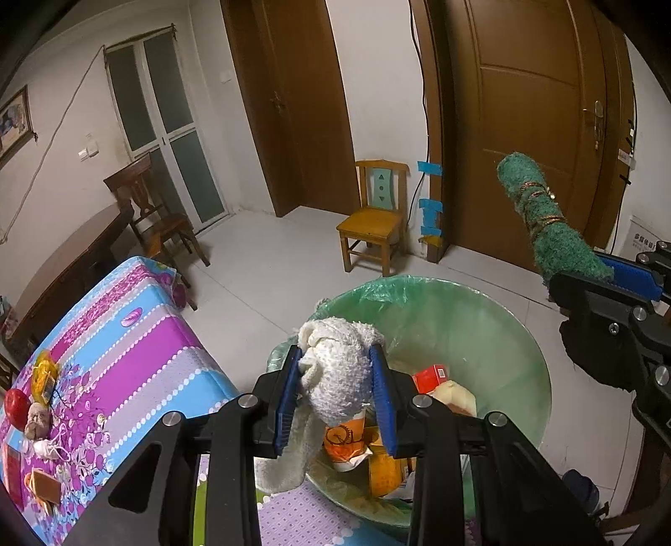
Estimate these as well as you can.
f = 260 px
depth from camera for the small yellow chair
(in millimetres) 1376 millimeters
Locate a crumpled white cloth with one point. (340, 378)
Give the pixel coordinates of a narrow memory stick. no narrow memory stick in this image
